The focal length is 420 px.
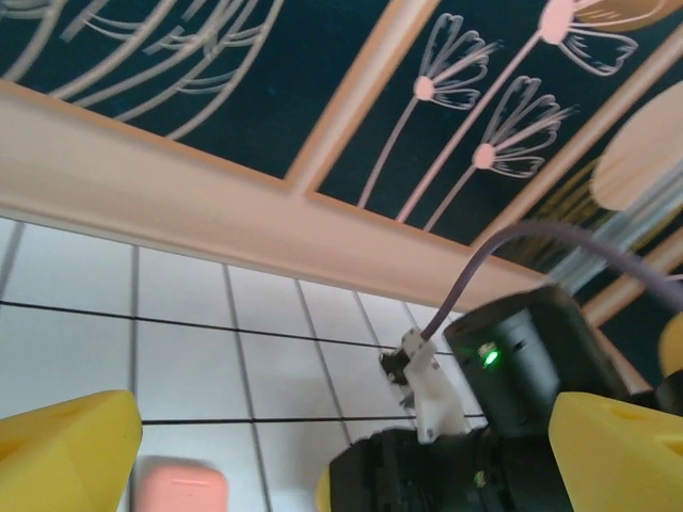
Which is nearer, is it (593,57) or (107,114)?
(107,114)

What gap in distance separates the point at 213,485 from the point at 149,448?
56mm

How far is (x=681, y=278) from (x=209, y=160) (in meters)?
0.76

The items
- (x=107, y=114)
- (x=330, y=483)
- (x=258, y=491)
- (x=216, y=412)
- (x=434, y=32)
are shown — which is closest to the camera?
(x=330, y=483)

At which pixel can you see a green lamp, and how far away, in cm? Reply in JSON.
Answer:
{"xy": [491, 355], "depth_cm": 21.3}

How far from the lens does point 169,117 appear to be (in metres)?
0.40

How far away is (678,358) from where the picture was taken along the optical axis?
0.68m

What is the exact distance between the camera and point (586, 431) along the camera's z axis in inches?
3.09

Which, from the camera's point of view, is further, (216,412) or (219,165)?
(219,165)

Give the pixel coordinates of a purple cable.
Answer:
(487, 248)

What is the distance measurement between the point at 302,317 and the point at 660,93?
577mm

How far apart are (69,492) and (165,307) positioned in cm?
35.8

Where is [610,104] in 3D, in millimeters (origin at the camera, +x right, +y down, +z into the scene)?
(366, -208, 563)

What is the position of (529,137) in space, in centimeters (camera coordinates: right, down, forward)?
(25.5, -16.2, 56.1)

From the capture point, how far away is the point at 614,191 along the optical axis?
70.7 cm

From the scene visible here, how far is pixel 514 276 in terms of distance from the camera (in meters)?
0.80

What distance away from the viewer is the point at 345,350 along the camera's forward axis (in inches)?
20.05

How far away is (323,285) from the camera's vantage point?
585mm

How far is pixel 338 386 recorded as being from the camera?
0.46 metres
